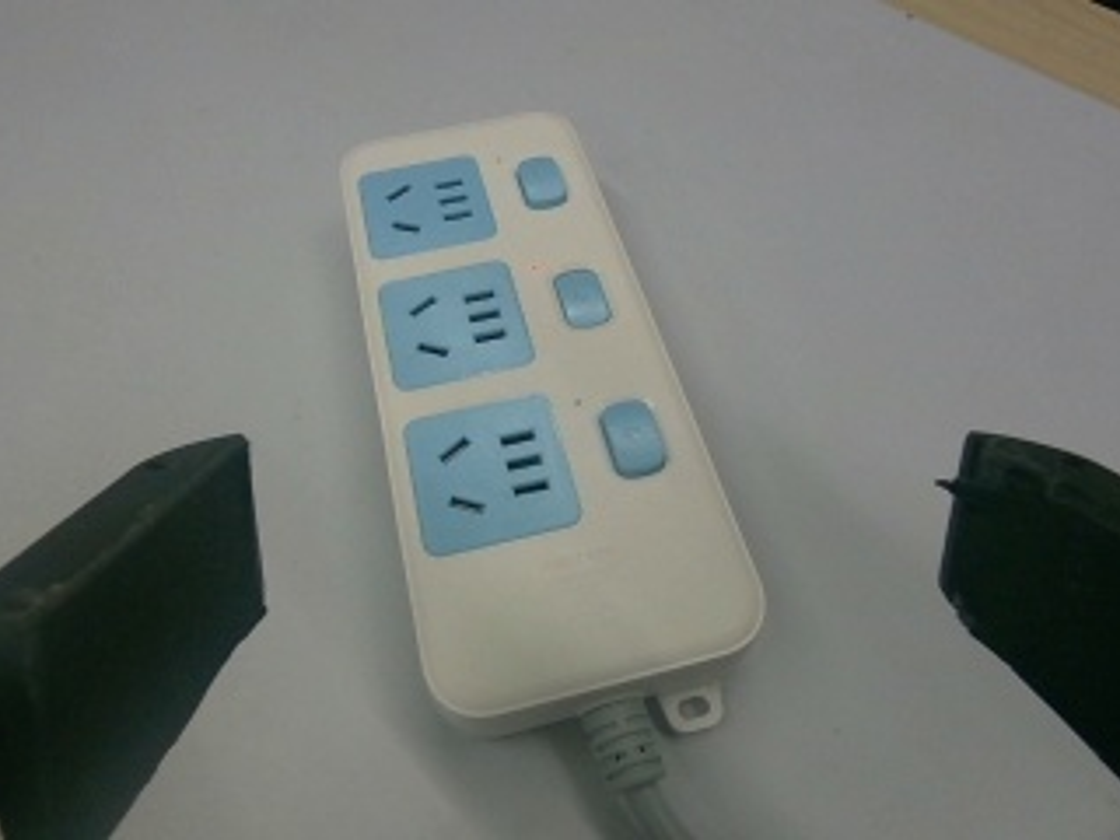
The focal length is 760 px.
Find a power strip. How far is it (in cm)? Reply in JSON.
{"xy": [582, 586], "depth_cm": 15.4}
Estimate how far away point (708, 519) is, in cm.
16.1
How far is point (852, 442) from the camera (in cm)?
20.3
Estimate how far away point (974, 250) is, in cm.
23.6
